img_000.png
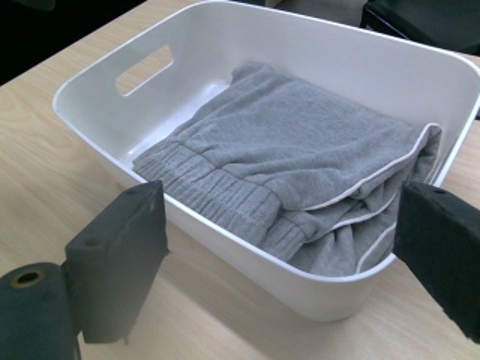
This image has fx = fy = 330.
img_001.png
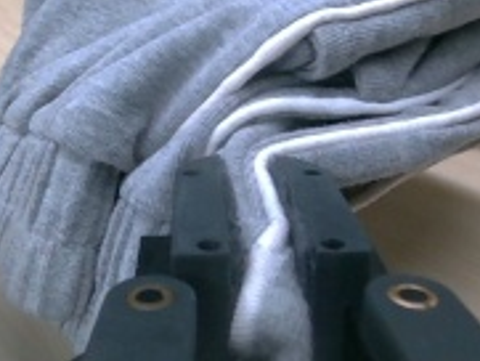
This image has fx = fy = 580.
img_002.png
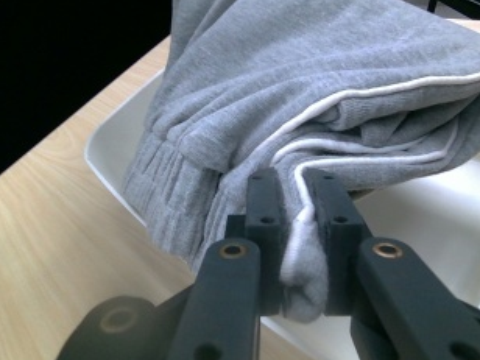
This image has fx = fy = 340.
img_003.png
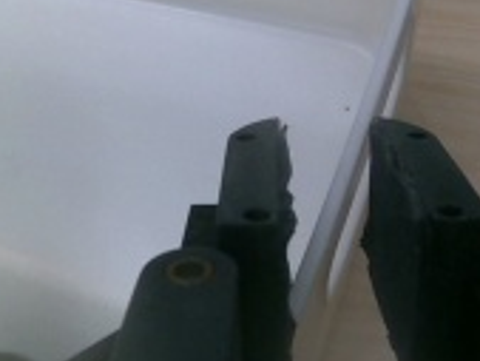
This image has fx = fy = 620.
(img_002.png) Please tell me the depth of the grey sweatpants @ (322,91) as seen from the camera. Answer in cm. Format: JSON {"answer_cm": 13.0}
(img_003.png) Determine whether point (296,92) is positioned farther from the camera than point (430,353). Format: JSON {"answer": true}
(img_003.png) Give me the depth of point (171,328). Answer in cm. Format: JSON {"answer_cm": 6.5}
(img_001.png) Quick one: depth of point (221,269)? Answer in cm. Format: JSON {"answer_cm": 8.1}
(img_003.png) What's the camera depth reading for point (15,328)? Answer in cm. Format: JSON {"answer_cm": 19.4}
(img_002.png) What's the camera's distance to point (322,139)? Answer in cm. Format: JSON {"answer_cm": 13.2}
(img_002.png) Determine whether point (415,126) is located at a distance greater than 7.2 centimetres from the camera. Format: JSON {"answer": true}
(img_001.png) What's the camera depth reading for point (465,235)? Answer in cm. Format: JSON {"answer_cm": 22.9}
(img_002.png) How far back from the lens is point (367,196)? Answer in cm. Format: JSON {"answer_cm": 25.7}
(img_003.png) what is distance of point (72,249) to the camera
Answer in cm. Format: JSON {"answer_cm": 20.5}
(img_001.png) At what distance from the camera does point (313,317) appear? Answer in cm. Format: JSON {"answer_cm": 8.3}
